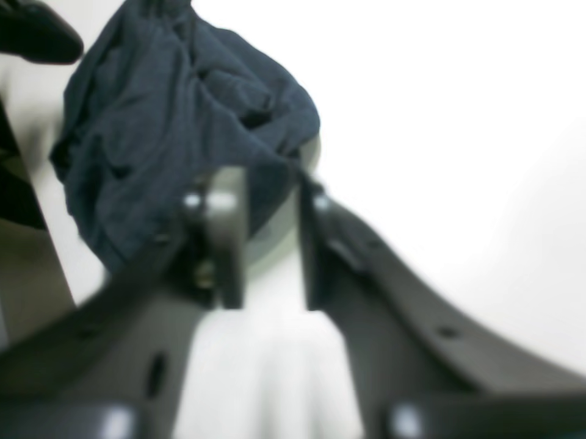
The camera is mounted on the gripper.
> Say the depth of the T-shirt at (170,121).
Its depth is about 176 mm.
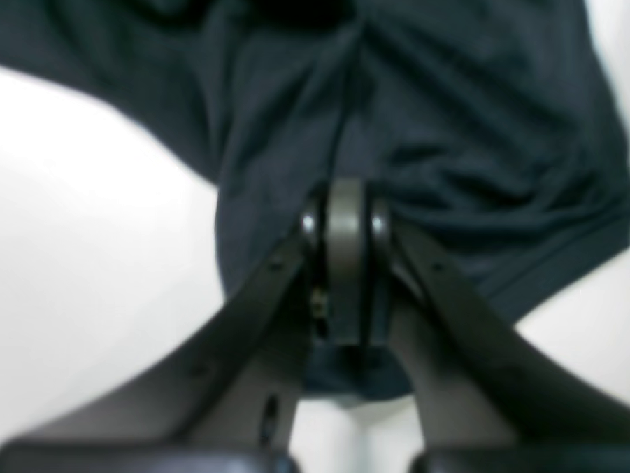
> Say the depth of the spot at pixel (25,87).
Its depth is about 147 mm.
